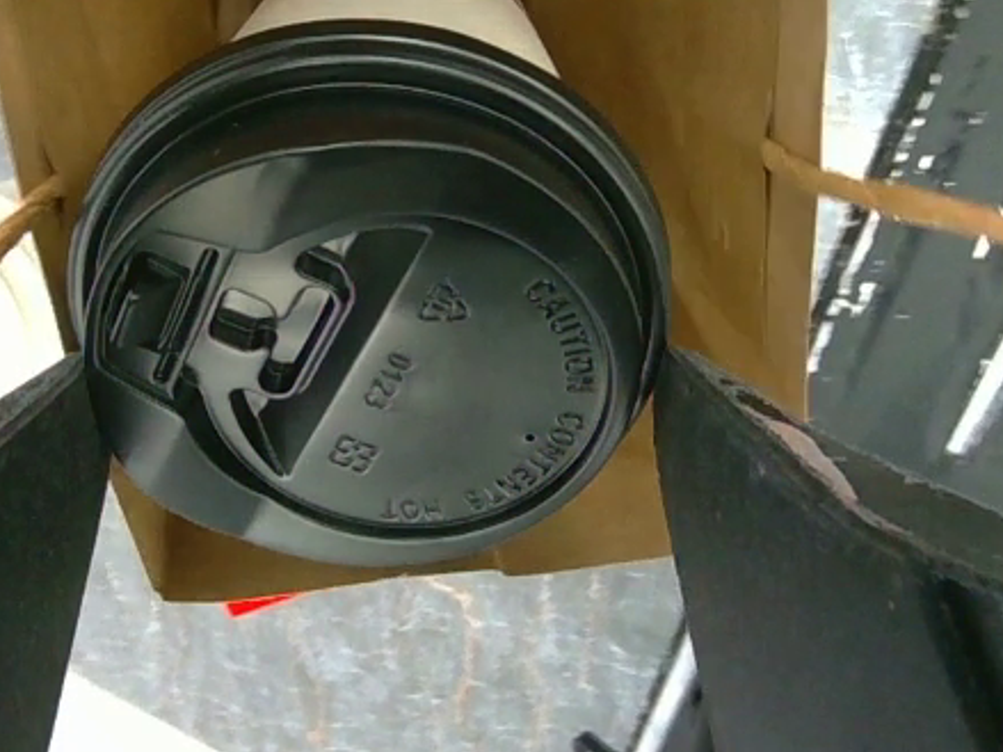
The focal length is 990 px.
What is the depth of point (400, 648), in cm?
54.9
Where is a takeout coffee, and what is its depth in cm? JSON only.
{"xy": [368, 252], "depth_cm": 12.7}
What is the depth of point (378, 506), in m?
0.149
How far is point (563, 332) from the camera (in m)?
0.132
